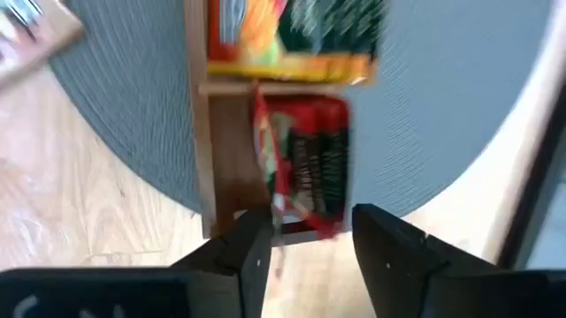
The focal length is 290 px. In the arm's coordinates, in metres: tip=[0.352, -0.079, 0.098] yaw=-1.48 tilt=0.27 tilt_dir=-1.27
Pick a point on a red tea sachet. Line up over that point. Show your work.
Red tea sachet: at (304, 163)
Going straight down, the gripper lands at: (290, 183)
Offset right in the image ≈ 0.007 m
Offset up in the image ≈ 0.009 m
Image right, in the arm's axes = (cos(yaw), sin(yaw)) = (cos(-1.48), sin(-1.48)) = (0.091, -0.996)
Image up, in the arm's axes = (-sin(yaw), cos(yaw)) = (0.996, 0.091)
Move = offset right × image right + offset up × image up = 0.007 × (0.091, -0.996) + 0.009 × (0.996, 0.091) = (0.010, -0.006) m
New position = tip + move = (0.352, -0.079) + (0.010, -0.006) = (0.362, -0.085) m
Length of the move = √(0.010² + (-0.006)²) = 0.012 m
Lined up to begin with (within 0.02 m)? 0.012 < 0.02, so yes
